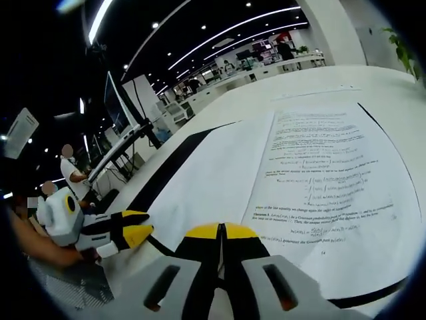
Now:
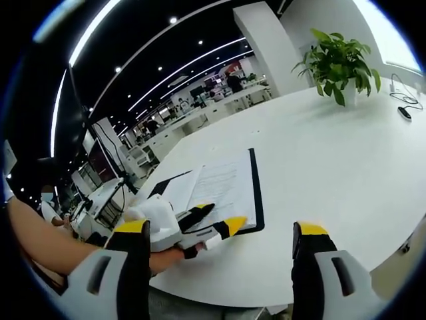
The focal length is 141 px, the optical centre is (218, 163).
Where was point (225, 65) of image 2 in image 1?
[274, 34]
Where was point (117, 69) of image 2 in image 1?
[155, 25]
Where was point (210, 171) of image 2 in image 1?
[296, 120]
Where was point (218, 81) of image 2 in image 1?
[268, 46]
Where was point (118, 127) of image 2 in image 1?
[156, 86]
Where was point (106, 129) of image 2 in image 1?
[143, 85]
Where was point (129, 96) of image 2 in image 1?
[169, 54]
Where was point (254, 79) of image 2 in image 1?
[306, 50]
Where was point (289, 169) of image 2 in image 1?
out of view
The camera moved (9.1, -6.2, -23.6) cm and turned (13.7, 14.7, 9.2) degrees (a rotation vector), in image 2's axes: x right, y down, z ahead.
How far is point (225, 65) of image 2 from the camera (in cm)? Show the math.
In image 1: (274, 34)
Lens distortion: too large to triangulate
Depth by eye ≈ 535.6 cm
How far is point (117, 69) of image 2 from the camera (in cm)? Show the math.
In image 1: (155, 25)
Lens distortion: too large to triangulate
Depth by eye ≈ 188.3 cm
